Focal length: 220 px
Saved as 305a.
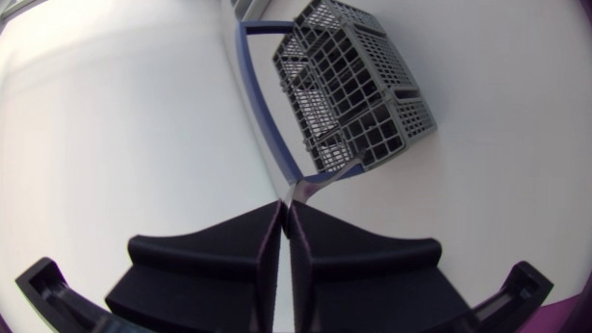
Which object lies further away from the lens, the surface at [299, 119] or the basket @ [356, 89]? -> the surface at [299, 119]
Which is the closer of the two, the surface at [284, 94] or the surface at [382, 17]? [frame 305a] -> the surface at [382, 17]
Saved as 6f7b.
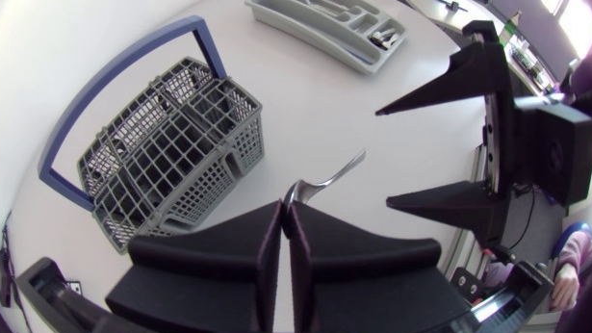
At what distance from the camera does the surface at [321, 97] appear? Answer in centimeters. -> approximately 37.6 centimetres
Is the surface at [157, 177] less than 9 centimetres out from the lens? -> no
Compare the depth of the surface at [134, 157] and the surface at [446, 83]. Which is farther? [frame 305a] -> the surface at [134, 157]
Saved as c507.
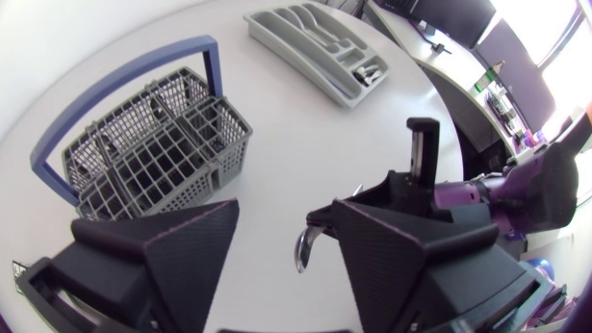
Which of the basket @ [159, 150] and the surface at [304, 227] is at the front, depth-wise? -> the basket @ [159, 150]
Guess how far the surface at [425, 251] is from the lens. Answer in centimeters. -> approximately 4.2 centimetres
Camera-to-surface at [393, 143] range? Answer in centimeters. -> approximately 47.2 centimetres
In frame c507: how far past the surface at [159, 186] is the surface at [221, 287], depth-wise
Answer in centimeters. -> approximately 7.4 centimetres
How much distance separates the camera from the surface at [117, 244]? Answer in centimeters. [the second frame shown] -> approximately 15.2 centimetres
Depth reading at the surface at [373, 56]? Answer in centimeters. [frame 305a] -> approximately 22.0 centimetres
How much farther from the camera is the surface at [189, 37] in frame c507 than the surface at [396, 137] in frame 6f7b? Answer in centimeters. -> 7.8 centimetres
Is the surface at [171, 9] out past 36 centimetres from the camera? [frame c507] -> yes
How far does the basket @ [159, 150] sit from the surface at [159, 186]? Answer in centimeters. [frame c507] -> approximately 3.9 centimetres
